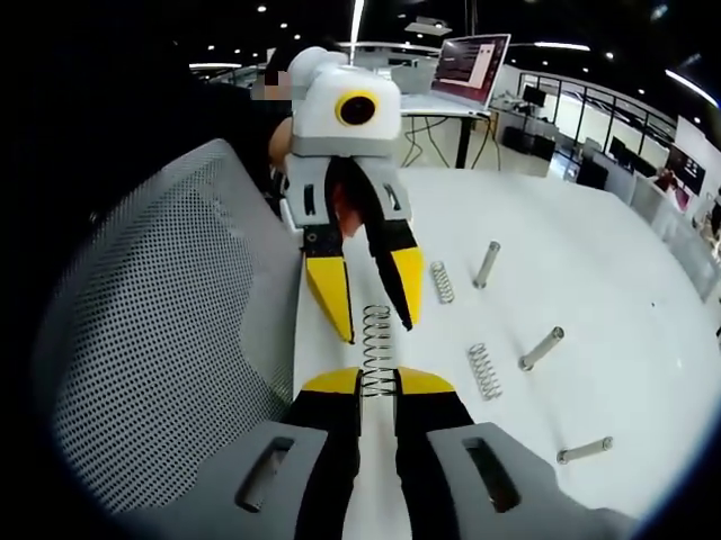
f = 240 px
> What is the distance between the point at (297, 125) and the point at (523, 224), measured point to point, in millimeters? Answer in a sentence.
Between the point at (297, 125) and the point at (523, 224), the distance is 385 mm.
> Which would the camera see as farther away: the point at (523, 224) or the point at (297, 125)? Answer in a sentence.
From the camera's viewpoint, the farther of the point at (523, 224) and the point at (297, 125) is the point at (523, 224).
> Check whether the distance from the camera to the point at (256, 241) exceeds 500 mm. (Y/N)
N
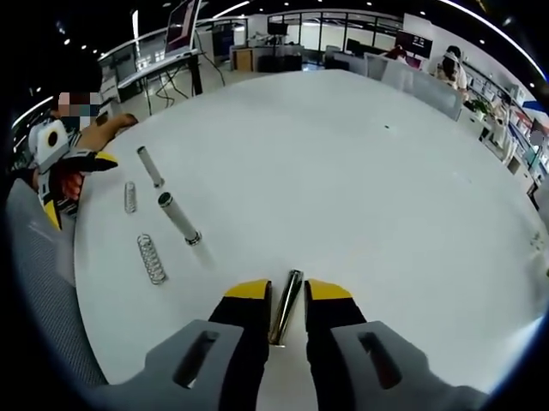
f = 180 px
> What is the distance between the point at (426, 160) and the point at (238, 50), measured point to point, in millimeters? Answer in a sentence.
Between the point at (426, 160) and the point at (238, 50), the distance is 4856 mm.
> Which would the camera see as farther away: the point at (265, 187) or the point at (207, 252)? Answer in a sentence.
From the camera's viewpoint, the farther of the point at (265, 187) and the point at (207, 252) is the point at (265, 187).
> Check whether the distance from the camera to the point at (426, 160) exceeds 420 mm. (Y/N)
N
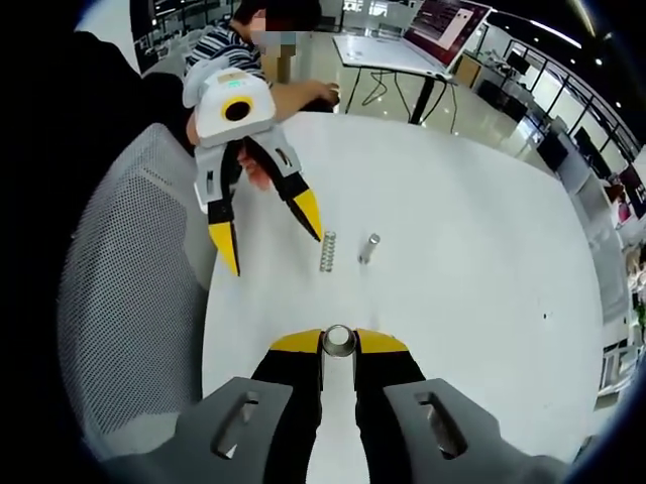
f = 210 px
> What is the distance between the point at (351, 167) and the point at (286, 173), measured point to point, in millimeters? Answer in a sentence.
Between the point at (351, 167) and the point at (286, 173), the distance is 189 mm.
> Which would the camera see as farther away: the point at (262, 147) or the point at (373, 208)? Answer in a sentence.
From the camera's viewpoint, the farther of the point at (262, 147) and the point at (373, 208) is the point at (373, 208).
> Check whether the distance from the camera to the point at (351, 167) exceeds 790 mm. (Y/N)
N
